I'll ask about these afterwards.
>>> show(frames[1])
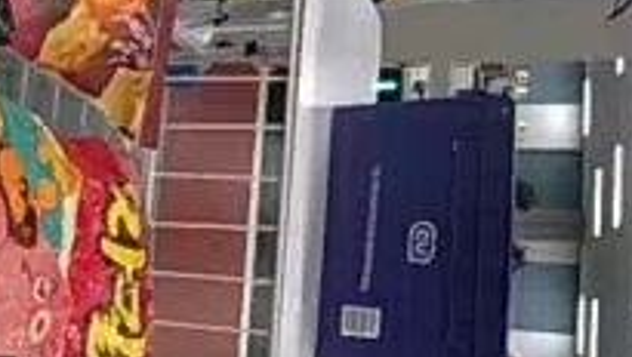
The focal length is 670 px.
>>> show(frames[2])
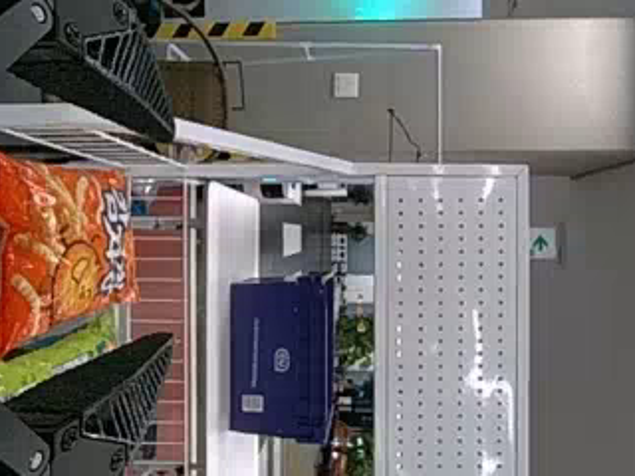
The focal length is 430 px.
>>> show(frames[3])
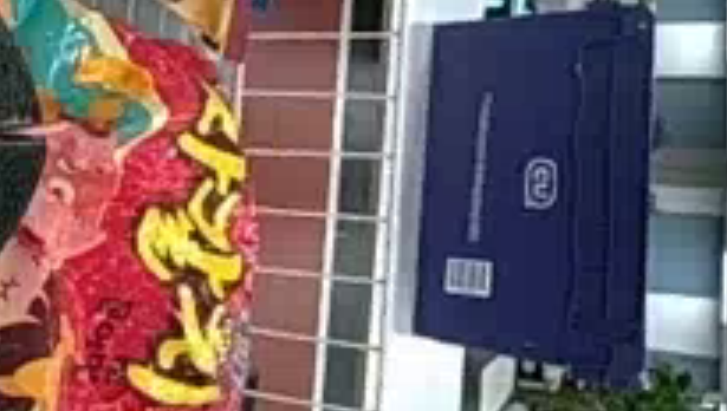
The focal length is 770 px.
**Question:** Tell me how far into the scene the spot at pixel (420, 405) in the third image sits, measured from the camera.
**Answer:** Around 1272 mm

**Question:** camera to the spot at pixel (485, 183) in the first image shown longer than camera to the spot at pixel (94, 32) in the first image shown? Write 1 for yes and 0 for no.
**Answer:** 1

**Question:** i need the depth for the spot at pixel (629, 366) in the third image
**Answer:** Around 1072 mm

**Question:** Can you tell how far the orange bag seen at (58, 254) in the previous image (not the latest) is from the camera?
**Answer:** Around 394 mm

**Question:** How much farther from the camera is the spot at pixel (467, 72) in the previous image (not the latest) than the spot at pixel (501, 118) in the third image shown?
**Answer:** 950 mm

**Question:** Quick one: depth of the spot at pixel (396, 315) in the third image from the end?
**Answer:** Around 1152 mm

